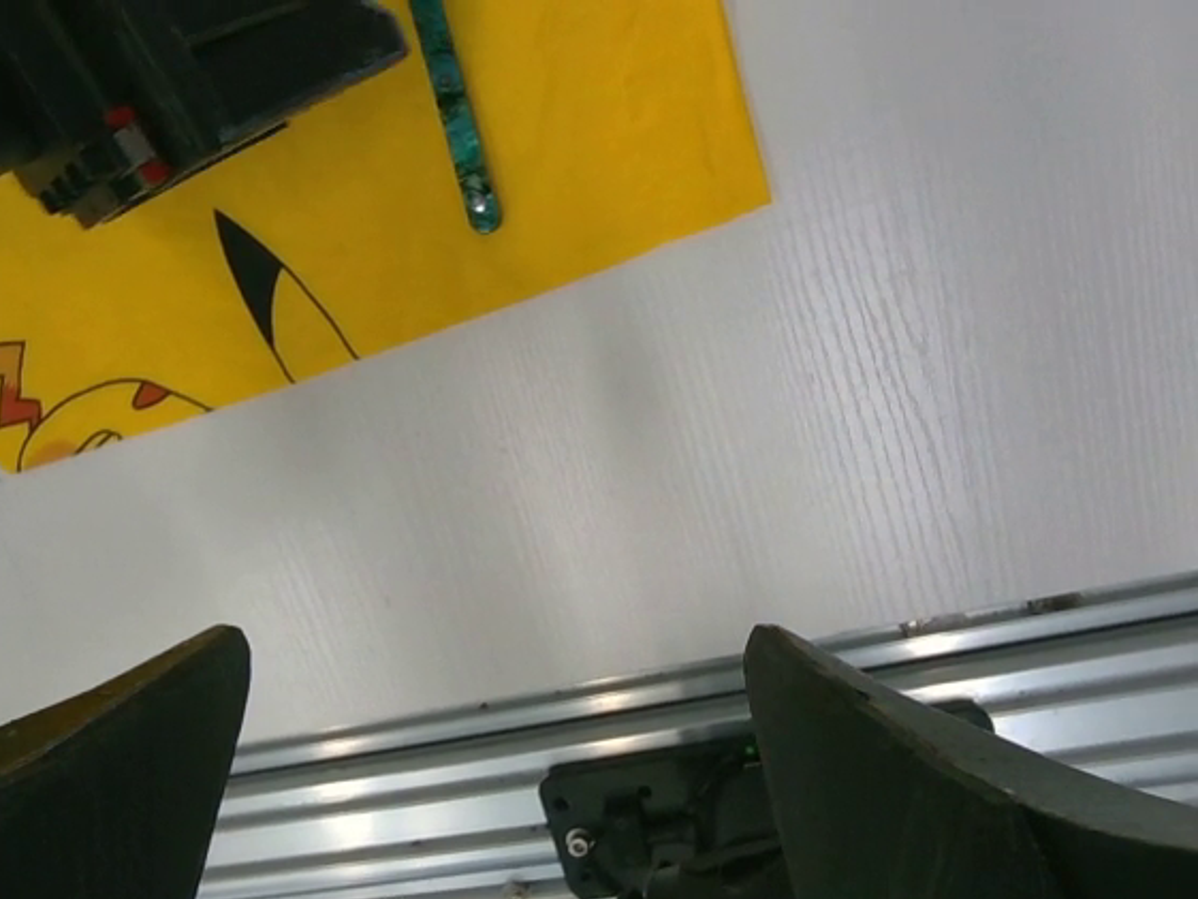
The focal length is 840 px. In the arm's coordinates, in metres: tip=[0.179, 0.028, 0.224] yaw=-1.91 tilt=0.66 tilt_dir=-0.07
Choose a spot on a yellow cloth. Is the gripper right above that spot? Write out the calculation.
Yellow cloth: pixel (114, 332)
Where the gripper would land: (603, 448)
Offset right in the picture ~ -0.225 m
Offset up in the picture ~ 0.046 m
Picture right, in the arm's axes = (cos(yaw), sin(yaw)) = (cos(-1.91), sin(-1.91)) = (-0.333, -0.943)
Picture up, in the arm's axes = (-sin(yaw), cos(yaw)) = (0.943, -0.333)
Move = offset right * picture right + offset up * picture up = -0.225 * (-0.333, -0.943) + 0.046 * (0.943, -0.333) = (0.118, 0.197) m
New position = tip + move = (0.179, 0.028) + (0.118, 0.197) = (0.297, 0.225) m
Length of the move = sqrt(0.118**2 + 0.197**2) = 0.230 m
Lined up (within 0.02 m)? 0.230 >= 0.02, so no
